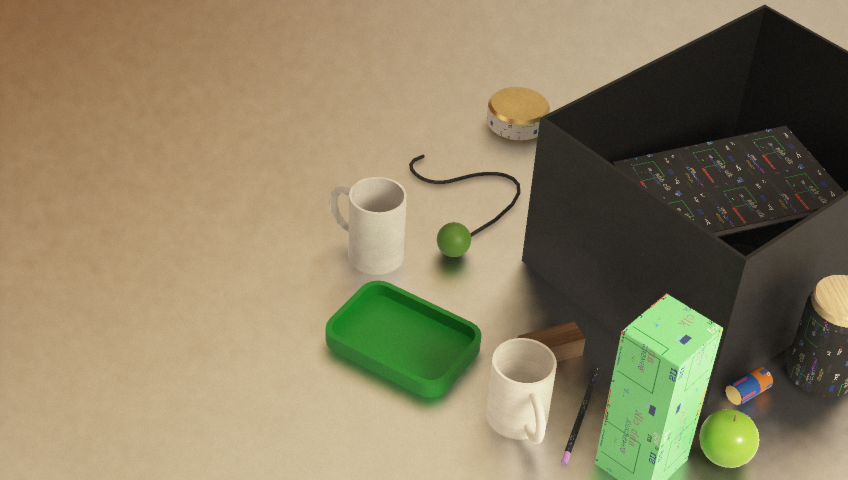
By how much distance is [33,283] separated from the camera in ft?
5.408

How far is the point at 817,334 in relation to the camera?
1519 millimetres

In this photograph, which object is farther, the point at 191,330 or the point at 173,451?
the point at 191,330

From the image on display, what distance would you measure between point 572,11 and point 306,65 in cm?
43.5

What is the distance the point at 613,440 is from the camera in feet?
4.735

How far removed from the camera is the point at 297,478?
57.17 inches

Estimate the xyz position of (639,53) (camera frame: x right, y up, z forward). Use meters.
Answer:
(0.321, 0.278, 2.073)

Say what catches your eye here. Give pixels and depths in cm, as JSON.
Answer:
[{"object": "pen", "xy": [579, 418], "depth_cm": 152.3}, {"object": "mug", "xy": [519, 400], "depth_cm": 146.4}]

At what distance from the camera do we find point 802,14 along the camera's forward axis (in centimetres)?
217.6

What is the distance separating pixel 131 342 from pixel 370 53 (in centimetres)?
65.0

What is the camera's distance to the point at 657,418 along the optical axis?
1377 millimetres

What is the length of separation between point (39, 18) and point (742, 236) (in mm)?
1073

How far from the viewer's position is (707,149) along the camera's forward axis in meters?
1.699

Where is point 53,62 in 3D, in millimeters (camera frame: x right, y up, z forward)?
(-528, 253, 1983)

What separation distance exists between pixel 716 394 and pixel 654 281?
148 millimetres

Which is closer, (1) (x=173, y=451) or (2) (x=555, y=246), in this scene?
(1) (x=173, y=451)

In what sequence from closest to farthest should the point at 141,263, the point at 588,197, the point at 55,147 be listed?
the point at 588,197 < the point at 141,263 < the point at 55,147

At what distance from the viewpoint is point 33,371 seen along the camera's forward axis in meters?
1.545
